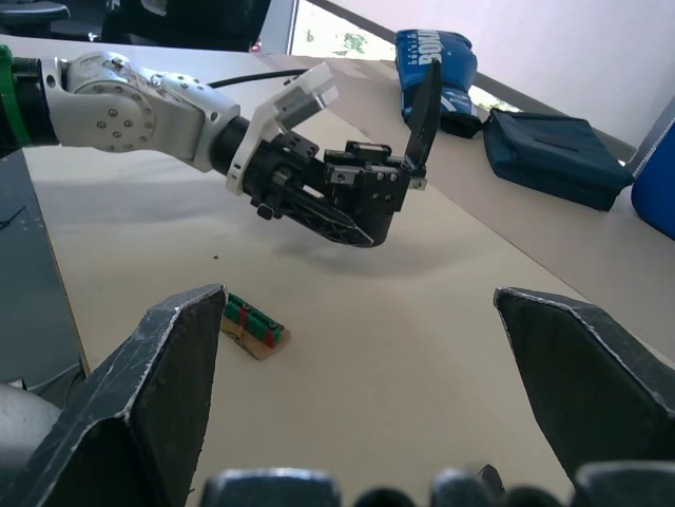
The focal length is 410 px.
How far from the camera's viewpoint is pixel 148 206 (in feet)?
1.131

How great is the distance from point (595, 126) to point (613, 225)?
36.3 cm

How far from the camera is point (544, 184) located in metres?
0.570

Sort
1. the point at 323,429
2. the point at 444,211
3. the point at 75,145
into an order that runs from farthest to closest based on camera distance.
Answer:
1. the point at 444,211
2. the point at 75,145
3. the point at 323,429

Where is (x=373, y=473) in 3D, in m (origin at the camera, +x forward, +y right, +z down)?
(0.213, 0.016, 0.113)

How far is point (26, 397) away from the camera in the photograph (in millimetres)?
382

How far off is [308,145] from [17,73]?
195 millimetres

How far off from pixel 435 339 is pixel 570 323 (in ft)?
0.753

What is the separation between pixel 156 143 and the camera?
0.308m

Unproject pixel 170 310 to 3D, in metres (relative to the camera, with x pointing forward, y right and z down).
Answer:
(0.076, -0.031, 0.010)

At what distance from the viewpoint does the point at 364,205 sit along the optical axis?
30.5 cm

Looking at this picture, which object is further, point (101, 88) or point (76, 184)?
point (76, 184)

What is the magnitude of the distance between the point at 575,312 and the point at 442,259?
0.313m

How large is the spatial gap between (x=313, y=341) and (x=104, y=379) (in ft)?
0.707

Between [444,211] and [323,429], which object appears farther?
[444,211]

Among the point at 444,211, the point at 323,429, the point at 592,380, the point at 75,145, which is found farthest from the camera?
the point at 444,211

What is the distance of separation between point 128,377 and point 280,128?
264 millimetres

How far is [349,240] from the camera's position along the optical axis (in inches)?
12.45

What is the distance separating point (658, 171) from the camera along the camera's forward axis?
54.6 cm

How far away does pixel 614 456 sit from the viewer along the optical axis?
0.066 meters

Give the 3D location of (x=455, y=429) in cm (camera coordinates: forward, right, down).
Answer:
(24.3, 6.7, 10.3)

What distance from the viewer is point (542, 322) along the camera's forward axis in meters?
0.084

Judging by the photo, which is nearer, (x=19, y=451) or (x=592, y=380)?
(x=592, y=380)
